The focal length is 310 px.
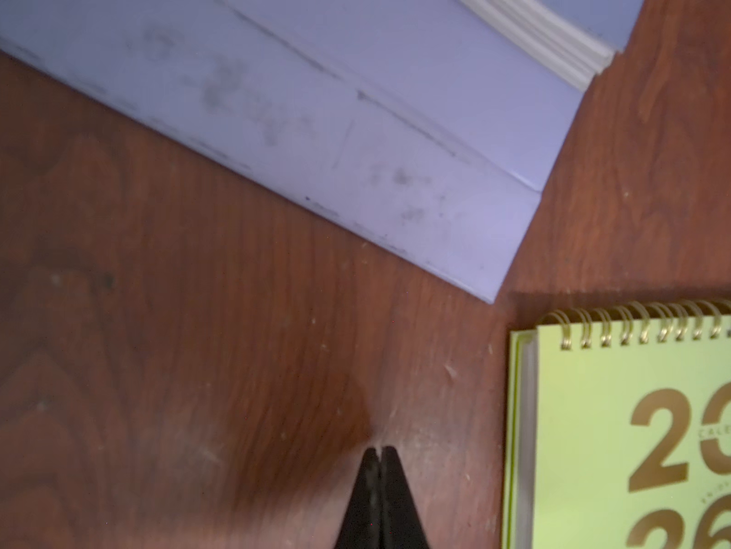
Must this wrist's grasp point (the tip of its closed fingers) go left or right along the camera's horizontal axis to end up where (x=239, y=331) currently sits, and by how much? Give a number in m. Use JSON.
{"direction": "left", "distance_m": 0.044}

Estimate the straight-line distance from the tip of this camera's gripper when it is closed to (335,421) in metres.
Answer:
0.02

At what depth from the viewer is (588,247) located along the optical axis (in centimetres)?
11.3

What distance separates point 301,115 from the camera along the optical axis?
0.09 metres

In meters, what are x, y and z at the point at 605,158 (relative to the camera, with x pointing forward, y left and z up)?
(0.111, -0.091, 0.041)

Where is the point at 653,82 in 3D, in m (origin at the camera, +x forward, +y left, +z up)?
(0.112, -0.112, 0.070)

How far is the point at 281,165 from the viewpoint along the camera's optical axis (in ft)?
0.31

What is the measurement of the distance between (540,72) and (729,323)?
0.352ft

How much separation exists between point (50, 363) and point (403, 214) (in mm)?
108

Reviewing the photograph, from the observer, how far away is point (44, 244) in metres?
0.09

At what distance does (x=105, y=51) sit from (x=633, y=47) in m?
0.17

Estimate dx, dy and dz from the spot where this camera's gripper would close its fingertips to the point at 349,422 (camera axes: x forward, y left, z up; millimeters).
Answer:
(8, 11, 5)

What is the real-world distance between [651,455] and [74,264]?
195 millimetres

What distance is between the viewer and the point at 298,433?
0.10m

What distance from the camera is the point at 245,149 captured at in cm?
9.2

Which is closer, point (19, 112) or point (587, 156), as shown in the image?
point (19, 112)

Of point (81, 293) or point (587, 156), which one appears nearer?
point (81, 293)

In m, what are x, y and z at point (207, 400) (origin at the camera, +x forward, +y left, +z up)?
(0.096, 0.047, -0.036)

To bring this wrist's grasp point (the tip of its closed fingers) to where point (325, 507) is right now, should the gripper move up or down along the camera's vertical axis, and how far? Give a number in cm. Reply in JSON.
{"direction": "down", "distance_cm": 2.2}

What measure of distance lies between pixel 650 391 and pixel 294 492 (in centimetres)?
12.5

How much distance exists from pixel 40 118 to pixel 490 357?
14.8cm

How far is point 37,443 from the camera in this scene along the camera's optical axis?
9.0cm

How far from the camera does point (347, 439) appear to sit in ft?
0.34

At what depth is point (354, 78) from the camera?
94 mm
